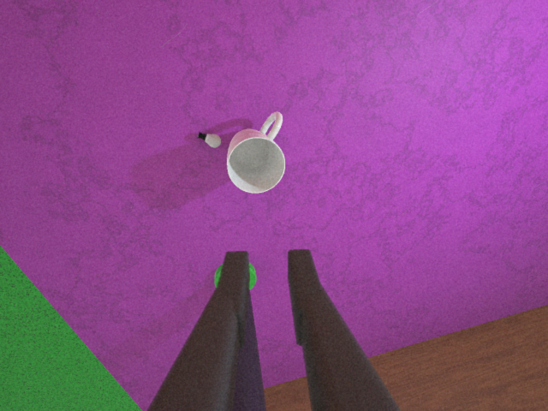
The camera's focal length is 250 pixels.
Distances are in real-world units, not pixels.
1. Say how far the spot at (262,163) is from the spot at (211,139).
approx. 3.7 inches
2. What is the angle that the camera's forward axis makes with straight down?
approx. 30 degrees
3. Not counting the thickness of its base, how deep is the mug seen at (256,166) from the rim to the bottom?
approx. 3.4 inches
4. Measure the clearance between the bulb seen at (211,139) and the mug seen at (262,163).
approx. 0.6 inches
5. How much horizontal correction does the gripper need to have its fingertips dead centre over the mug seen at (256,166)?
approx. 2.5 inches
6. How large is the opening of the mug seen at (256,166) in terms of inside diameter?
approx. 3.1 inches
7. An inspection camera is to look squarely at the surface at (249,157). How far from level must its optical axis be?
approx. 90 degrees
